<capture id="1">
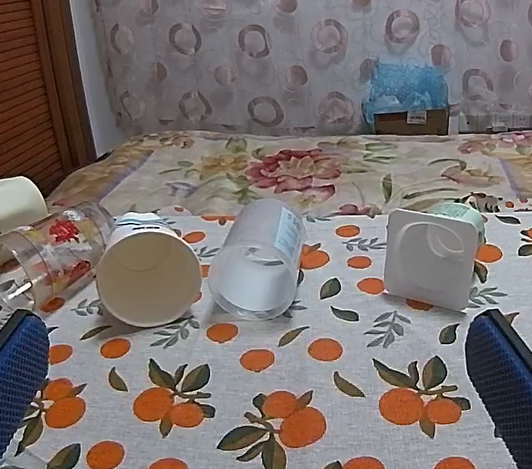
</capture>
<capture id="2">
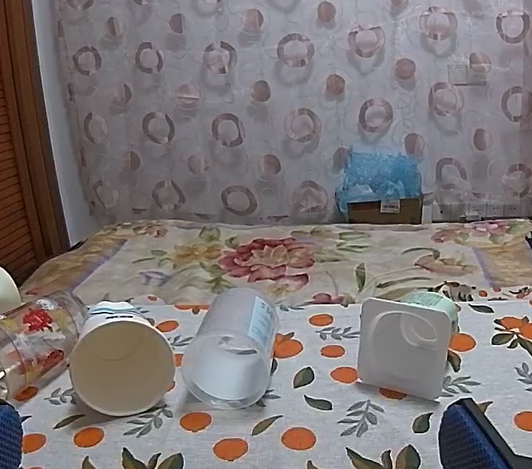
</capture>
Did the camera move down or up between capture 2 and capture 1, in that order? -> Down.
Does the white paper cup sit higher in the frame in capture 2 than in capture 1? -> No.
